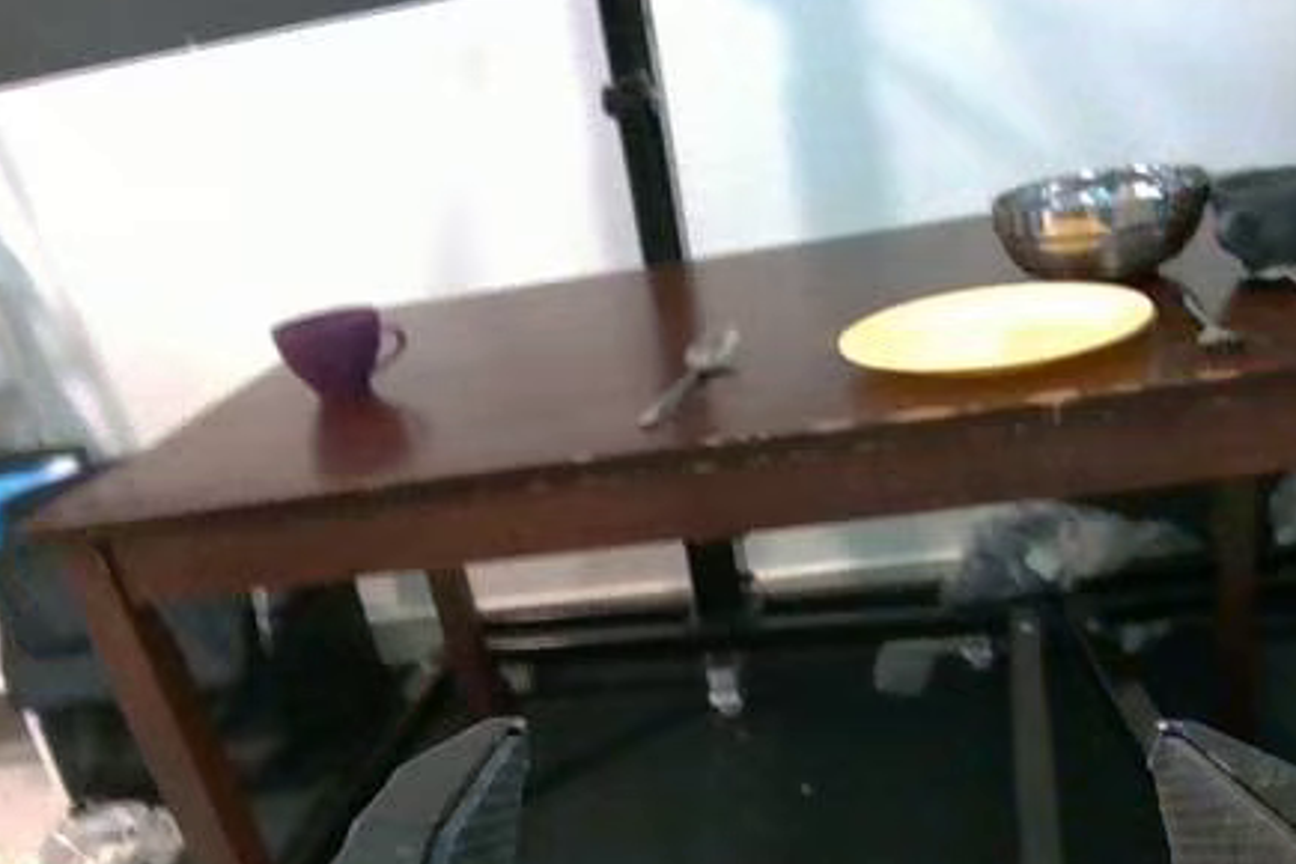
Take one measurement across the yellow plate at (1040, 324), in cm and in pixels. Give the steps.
Real span ≈ 19.5 cm
Opposite edges: (838, 347), (1155, 312)
Apparent span = √((1155 − 838)² + (347 − 312)²) = 319 px
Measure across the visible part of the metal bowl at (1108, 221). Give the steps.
Real span ≈ 14.3 cm
Opposite edges: (993, 221), (1199, 221)
Apparent span = 1199 − 993 = 206 px
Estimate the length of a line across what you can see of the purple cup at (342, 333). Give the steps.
Real span ≈ 7.5 cm
Opposite edges: (302, 380), (364, 308)
Apparent span = √((364 − 302)² + (380 − 308)²) = 95 px
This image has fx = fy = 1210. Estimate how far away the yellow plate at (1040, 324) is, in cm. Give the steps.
Depth = focal length × real span / apparent span = 1210 × 19.5 / 319 = 74.0 cm
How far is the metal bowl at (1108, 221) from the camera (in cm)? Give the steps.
Depth = focal length × real span / apparent span = 1210 × 14.3 / 206 = 84.0 cm
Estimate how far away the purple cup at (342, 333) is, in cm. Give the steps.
Depth = focal length × real span / apparent span = 1210 × 7.5 / 95 = 95.5 cm
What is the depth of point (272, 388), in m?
1.020
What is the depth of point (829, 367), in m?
0.796
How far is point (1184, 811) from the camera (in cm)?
10.4
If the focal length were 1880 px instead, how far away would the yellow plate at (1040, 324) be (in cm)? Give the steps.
Depth = focal length × real span / apparent span = 1880 × 19.5 / 319 = 114.9 cm
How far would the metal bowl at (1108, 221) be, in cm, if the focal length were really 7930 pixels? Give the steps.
Depth = focal length × real span / apparent span = 7930 × 14.3 / 206 = 550.5 cm
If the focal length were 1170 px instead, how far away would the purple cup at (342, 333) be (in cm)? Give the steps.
Depth = focal length × real span / apparent span = 1170 × 7.5 / 95 = 92.4 cm
